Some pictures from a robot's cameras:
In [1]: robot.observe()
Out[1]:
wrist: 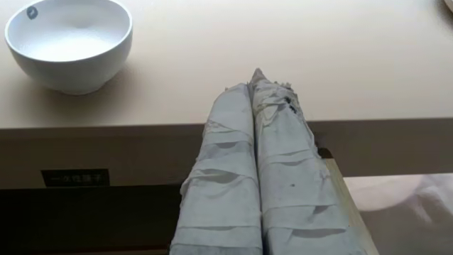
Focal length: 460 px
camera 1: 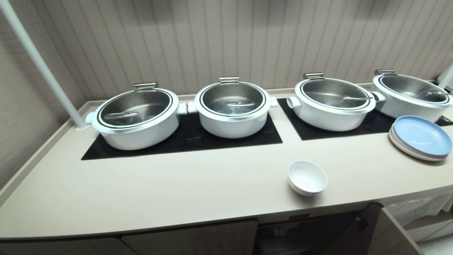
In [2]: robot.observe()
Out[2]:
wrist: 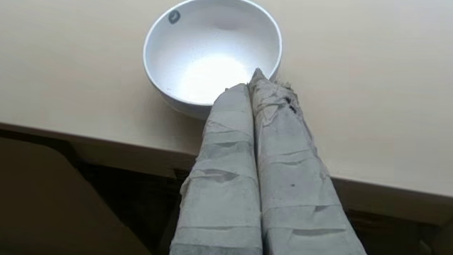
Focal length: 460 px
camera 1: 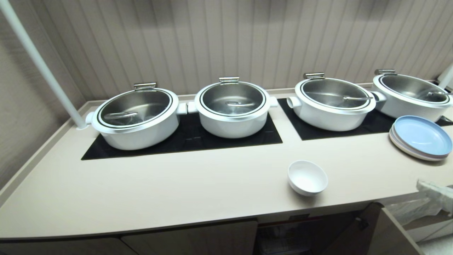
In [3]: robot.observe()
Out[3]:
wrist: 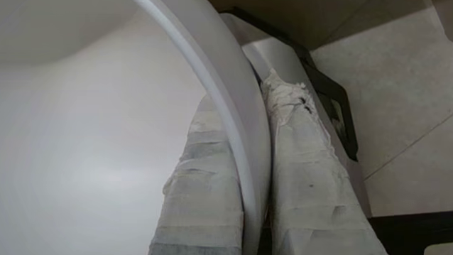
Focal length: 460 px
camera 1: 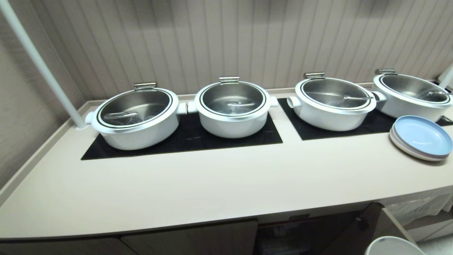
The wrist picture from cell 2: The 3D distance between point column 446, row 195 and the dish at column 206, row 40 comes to 22.4 cm.
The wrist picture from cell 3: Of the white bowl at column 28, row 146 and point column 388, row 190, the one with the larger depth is point column 388, row 190.
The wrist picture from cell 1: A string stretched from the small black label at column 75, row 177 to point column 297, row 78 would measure 22.8 cm.
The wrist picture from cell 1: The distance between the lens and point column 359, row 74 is 45.8 cm.
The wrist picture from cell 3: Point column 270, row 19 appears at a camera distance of 107.1 cm.
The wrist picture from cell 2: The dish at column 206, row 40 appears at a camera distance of 38.9 cm.
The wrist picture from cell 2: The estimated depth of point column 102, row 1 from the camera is 44.9 cm.
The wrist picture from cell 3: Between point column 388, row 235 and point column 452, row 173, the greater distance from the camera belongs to point column 452, row 173.
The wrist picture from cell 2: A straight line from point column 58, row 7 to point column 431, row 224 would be 40.2 cm long.
